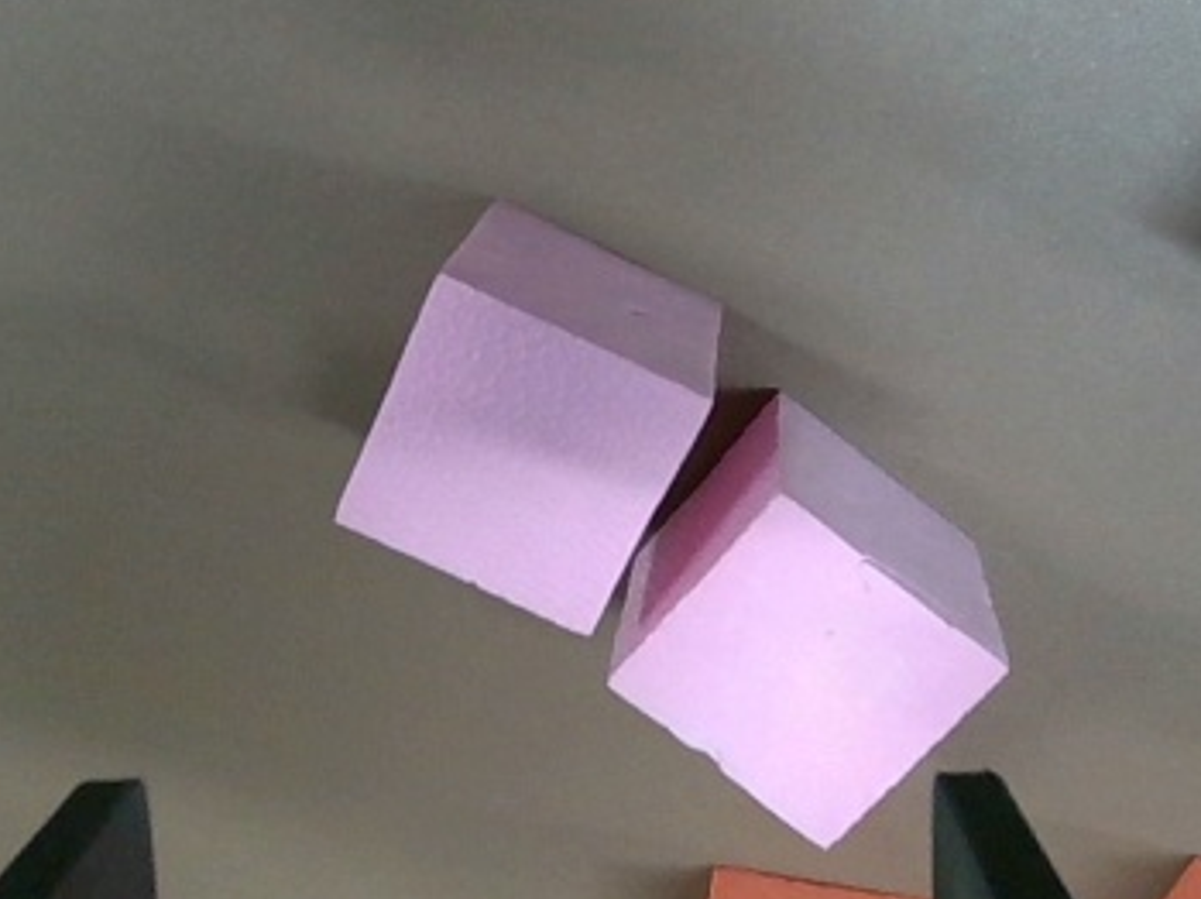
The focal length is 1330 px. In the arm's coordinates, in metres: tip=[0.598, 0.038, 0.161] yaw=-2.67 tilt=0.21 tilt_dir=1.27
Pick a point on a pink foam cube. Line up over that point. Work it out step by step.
Pink foam cube: at (550, 392)
Where the gripper would land: (648, 474)
Error right in the picture ≈ -0.019 m
Error up in the picture ≈ 0.016 m
Picture right, in the arm's axes = (cos(yaw), sin(yaw)) = (cos(-2.67), sin(-2.67)) = (-0.891, -0.454)
Picture up, in the arm's axes = (-sin(yaw), cos(yaw)) = (0.454, -0.891)
Move = error right · picture right + error up · picture up = -0.019 · (-0.891, -0.454) + 0.016 · (0.454, -0.891) = (0.024, -0.006) m
Target = tip + move = (0.598, 0.038) + (0.024, -0.006) = (0.622, 0.032) m
Distance to move = √(0.024² + (-0.006)²) = 0.025 m
Lined up already (within 0.02 m)? 0.025 ≥ 0.02, so no
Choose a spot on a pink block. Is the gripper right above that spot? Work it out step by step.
Pink block: at (811, 633)
Where the gripper would land: (648, 474)
Error right in the picture ≈ 0.032 m
Error up in the picture ≈ -0.036 m
Picture right, in the arm's axes = (cos(yaw), sin(yaw)) = (cos(-2.67), sin(-2.67)) = (-0.891, -0.454)
Picture up, in the arm's axes = (-sin(yaw), cos(yaw)) = (0.454, -0.891)
Move = error right · picture right + error up · picture up = 0.032 · (-0.891, -0.454) + (-0.036) · (0.454, -0.891) = (-0.045, 0.018) m
Target = tip + move = (0.598, 0.038) + (-0.045, 0.018) = (0.553, 0.056) m
Distance to move = √((-0.045)² + 0.018²) = 0.048 m
Lined up (within 0.02 m)? 0.048 ≥ 0.02, so no
